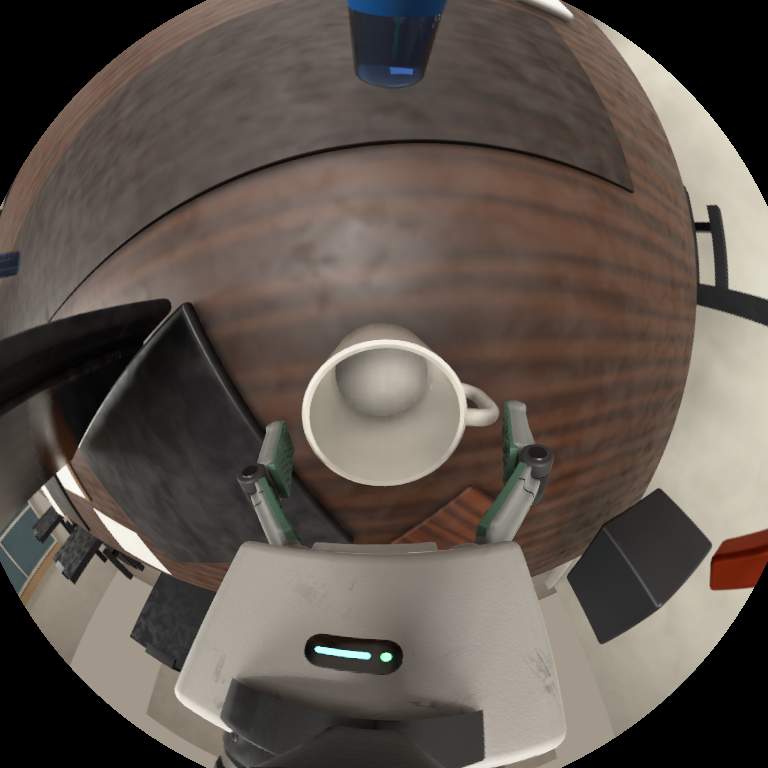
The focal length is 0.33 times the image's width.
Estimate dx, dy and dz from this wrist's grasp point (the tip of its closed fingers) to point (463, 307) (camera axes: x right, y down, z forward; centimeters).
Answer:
(6.1, -9.2, 4.5)

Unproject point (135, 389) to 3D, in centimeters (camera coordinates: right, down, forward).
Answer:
(-29.1, 0.6, 19.7)

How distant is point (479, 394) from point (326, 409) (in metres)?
0.111

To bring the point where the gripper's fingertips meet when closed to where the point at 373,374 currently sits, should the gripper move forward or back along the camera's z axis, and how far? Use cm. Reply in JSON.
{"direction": "forward", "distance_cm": 5.7}

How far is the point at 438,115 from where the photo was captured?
0.129 metres

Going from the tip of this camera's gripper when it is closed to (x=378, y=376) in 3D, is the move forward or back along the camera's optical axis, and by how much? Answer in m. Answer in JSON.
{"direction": "forward", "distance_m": 0.058}

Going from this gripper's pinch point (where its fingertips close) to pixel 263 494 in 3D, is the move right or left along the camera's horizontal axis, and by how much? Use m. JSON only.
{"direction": "left", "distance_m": 0.057}

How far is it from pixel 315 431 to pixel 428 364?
10.6cm

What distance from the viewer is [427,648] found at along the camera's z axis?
0.028 meters

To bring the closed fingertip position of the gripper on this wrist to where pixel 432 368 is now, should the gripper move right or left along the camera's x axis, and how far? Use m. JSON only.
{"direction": "right", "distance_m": 0.031}

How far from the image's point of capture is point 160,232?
0.156 meters

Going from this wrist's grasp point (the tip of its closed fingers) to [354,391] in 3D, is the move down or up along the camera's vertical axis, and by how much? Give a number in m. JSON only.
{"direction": "up", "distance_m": 0.022}

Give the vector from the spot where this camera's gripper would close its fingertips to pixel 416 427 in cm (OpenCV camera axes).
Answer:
(1.9, 0.5, 3.5)

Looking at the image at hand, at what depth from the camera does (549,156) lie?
13.8cm

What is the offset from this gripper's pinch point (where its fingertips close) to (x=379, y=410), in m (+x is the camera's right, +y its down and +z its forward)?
(-0.010, -0.005, 0.069)

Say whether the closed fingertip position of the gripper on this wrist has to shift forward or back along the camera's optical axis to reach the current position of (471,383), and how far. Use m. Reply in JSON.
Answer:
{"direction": "forward", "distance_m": 0.069}

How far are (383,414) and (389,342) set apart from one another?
0.117m

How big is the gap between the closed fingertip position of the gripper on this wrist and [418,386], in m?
0.071

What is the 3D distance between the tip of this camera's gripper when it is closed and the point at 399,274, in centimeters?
12.1

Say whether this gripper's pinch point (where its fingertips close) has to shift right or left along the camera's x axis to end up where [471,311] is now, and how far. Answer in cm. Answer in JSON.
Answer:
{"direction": "right", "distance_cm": 6.9}
